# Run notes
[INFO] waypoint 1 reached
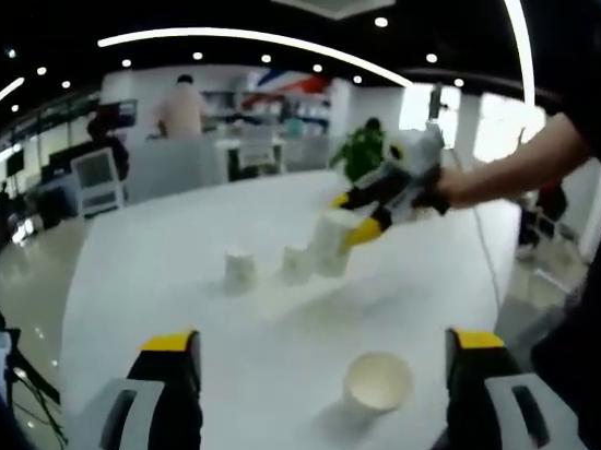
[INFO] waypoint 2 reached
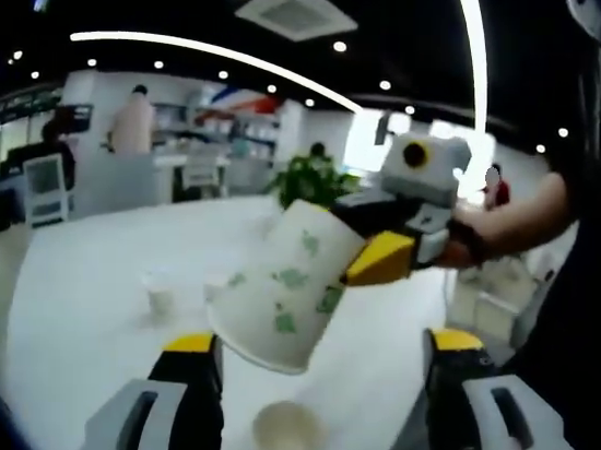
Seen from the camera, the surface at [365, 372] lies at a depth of 341 mm.
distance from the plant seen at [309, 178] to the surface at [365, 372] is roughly 621 mm
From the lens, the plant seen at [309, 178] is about 790 mm away.
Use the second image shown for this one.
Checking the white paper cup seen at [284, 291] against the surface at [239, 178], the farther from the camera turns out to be the surface at [239, 178].
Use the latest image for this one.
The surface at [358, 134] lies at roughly 5586 mm from the camera.
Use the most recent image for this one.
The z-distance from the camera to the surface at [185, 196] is 2709 mm.
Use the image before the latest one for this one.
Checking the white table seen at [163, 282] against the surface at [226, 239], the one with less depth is the white table seen at [163, 282].
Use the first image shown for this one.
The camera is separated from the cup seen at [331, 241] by 310 mm.
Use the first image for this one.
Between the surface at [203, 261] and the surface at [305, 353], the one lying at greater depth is the surface at [203, 261].
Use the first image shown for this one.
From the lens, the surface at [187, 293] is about 427 mm away.
